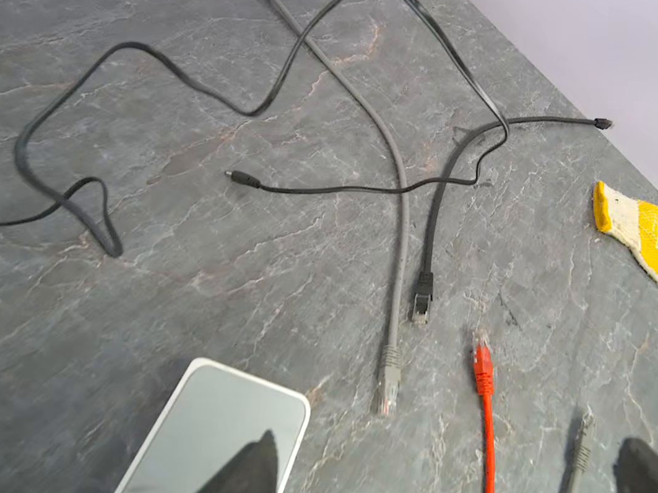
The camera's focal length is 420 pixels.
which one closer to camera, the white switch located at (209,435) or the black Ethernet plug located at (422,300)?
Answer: white switch
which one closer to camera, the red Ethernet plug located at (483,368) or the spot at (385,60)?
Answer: red Ethernet plug located at (483,368)
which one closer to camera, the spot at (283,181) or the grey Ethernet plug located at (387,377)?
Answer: grey Ethernet plug located at (387,377)
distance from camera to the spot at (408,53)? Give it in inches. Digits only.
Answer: 19.5
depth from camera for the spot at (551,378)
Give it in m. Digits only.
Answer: 0.309
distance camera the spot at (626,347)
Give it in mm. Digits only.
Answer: 337
